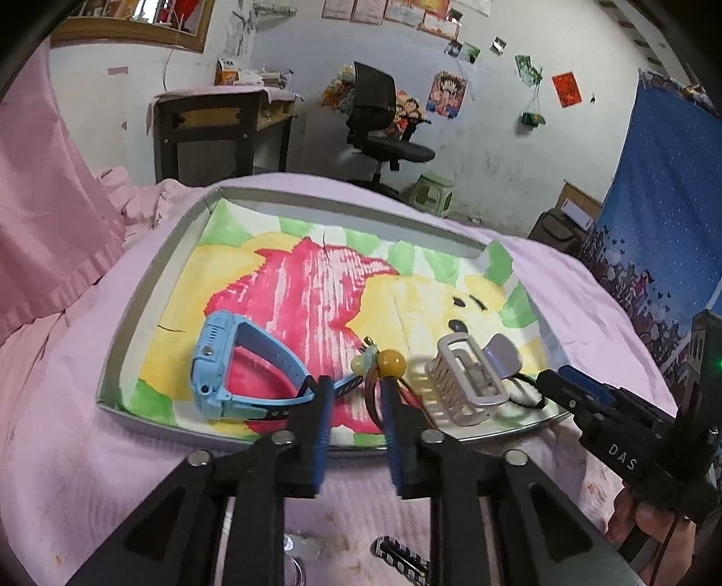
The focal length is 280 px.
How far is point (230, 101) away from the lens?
1.955 feet

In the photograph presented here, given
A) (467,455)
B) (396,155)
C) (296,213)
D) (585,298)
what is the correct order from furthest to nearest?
(396,155) → (585,298) → (296,213) → (467,455)

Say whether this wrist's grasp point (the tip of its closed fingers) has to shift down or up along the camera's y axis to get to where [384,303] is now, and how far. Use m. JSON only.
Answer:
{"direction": "up", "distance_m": 0.044}

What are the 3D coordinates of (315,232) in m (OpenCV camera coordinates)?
(-0.044, -0.087, 0.286)

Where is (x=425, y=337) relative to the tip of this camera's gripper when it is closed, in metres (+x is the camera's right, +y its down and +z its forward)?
(0.056, -0.015, 0.092)

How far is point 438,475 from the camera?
6.3 cm

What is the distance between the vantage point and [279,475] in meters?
0.063

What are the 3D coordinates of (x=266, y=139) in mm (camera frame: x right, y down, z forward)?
(-637, -1234, 1602)

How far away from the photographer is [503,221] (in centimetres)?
224.0

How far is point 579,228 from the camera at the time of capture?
1141mm

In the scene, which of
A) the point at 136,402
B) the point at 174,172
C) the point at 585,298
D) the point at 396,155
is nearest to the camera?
the point at 136,402

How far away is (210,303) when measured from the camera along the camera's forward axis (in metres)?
0.184

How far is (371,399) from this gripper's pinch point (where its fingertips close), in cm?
2.8

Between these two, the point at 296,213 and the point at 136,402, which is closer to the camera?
the point at 136,402

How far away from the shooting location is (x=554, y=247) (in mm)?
1194

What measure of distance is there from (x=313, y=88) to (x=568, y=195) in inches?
71.10

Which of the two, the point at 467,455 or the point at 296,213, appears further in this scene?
the point at 296,213

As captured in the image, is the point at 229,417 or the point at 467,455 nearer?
the point at 467,455

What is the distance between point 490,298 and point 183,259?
1.049 feet

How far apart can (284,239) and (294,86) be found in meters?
1.889

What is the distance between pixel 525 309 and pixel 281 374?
0.266 m

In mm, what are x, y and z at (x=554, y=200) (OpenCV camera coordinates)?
(1940, -1115, 2045)

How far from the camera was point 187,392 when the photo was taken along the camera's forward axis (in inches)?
5.32

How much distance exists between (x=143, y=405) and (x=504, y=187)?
2626 mm

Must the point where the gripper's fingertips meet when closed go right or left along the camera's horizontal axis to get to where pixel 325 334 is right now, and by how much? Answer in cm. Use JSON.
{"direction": "left", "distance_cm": 2.2}

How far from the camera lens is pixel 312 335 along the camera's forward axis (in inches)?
7.58

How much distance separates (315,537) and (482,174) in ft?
8.089
